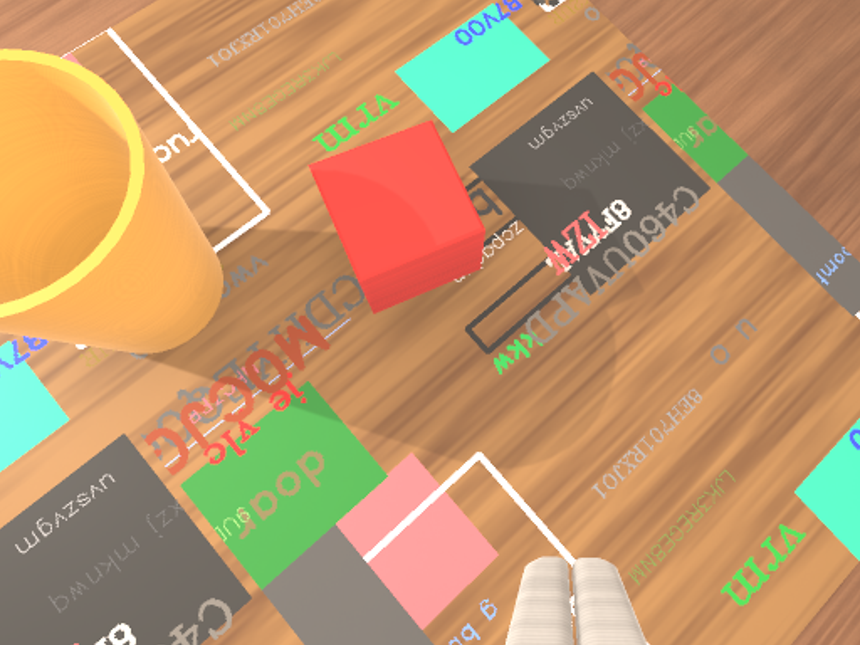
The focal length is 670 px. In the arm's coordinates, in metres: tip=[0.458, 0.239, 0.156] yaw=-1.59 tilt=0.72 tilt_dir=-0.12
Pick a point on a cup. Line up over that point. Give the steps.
Cup: pixel (73, 207)
Going straight down, the gripper lands at: (507, 524)
Offset right in the image ≈ -0.143 m
Offset up in the image ≈ 0.095 m
Image right, in the arm's axes = (cos(yaw), sin(yaw)) = (cos(-1.59), sin(-1.59)) = (-0.019, -1.000)
Image up, in the arm's axes = (-sin(yaw), cos(yaw)) = (1.000, -0.019)
Move = offset right · image right + offset up · image up = -0.143 · (-0.019, -1.000) + 0.095 · (1.000, -0.019) = (0.098, 0.141) m
Goal = tip + move = (0.458, 0.239) + (0.098, 0.141) = (0.556, 0.380) m
Length of the move = √(0.098² + 0.141²) = 0.172 m
Lined up before moving (within 0.02 m)? 0.172 ≥ 0.02, so no
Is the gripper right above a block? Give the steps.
Block: pixel (402, 215)
Going straight down, the gripper lands at: (507, 524)
Offset right in the image ≈ -0.038 m
Offset up in the image ≈ 0.092 m
Image right, in the arm's axes = (cos(yaw), sin(yaw)) = (cos(-1.59), sin(-1.59)) = (-0.019, -1.000)
Image up, in the arm's axes = (-sin(yaw), cos(yaw)) = (1.000, -0.019)
Move = offset right · image right + offset up · image up = -0.038 · (-0.019, -1.000) + 0.092 · (1.000, -0.019) = (0.093, 0.036) m
Goal = tip + move = (0.458, 0.239) + (0.093, 0.036) = (0.551, 0.275) m
Length of the move = √(0.093² + 0.036²) = 0.100 m
Lined up (within 0.02 m)? 0.100 ≥ 0.02, so no
